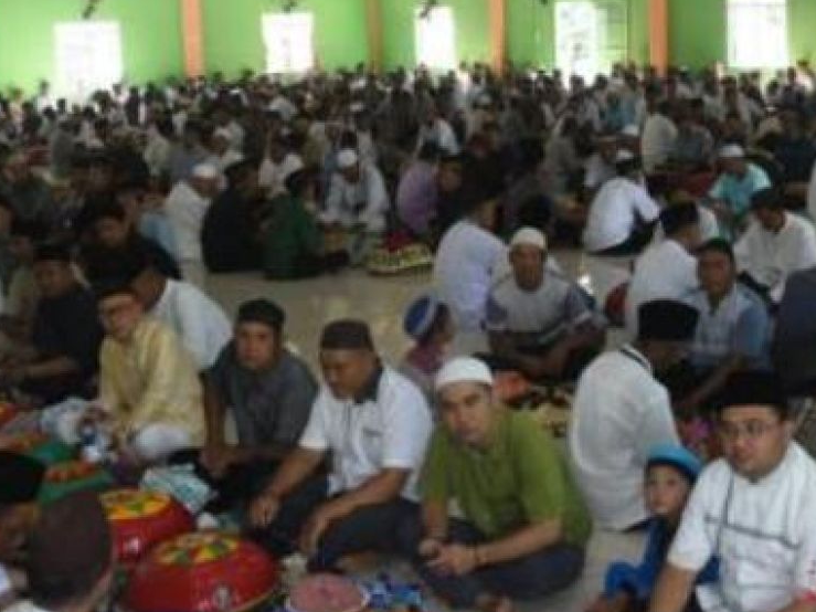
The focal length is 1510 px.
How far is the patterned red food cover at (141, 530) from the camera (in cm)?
568.4
